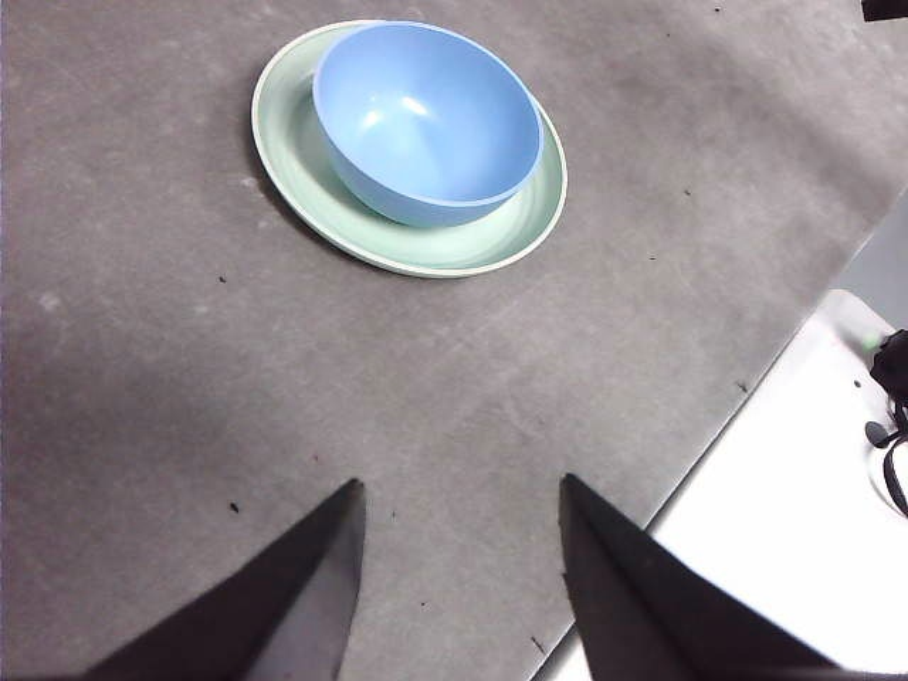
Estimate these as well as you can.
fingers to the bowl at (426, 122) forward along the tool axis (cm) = 35.6
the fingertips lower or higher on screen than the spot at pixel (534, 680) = higher
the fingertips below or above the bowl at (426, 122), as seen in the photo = below
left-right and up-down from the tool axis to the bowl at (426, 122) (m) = left by 0.027 and up by 0.057
